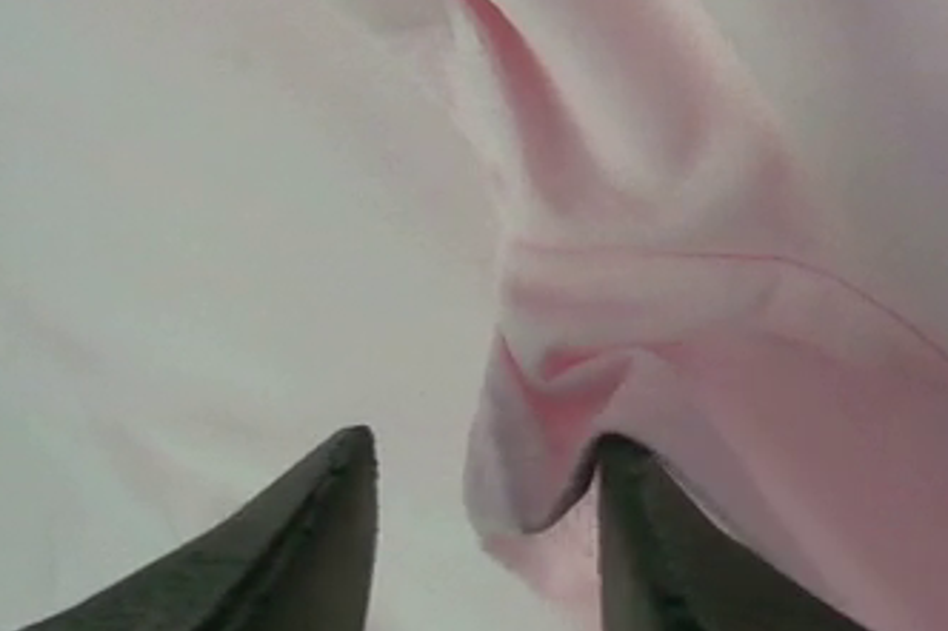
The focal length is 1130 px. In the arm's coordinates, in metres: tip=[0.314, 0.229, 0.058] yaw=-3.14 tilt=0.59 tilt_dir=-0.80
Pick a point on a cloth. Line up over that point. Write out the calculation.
Cloth: pixel (832, 67)
Where the gripper would land: (566, 363)
Error right in the image ≈ 0.032 m
Error up in the image ≈ 0.047 m
Image right, in the arm's axes = (cos(yaw), sin(yaw)) = (cos(-3.14), sin(-3.14)) = (-1.000, -0.002)
Image up, in the arm's axes = (-sin(yaw), cos(yaw)) = (0.002, -1.000)
Move = error right × image right + error up × image up = 0.032 × (-1.000, -0.002) + 0.047 × (0.002, -1.000) = (-0.032, -0.047) m
Target = tip + move = (0.314, 0.229) + (-0.032, -0.047) = (0.282, 0.182) m
Distance to move = √((-0.032)² + (-0.047)²) = 0.057 m
Lined up to begin with (within 0.02 m)? 0.057 ≥ 0.02, so no
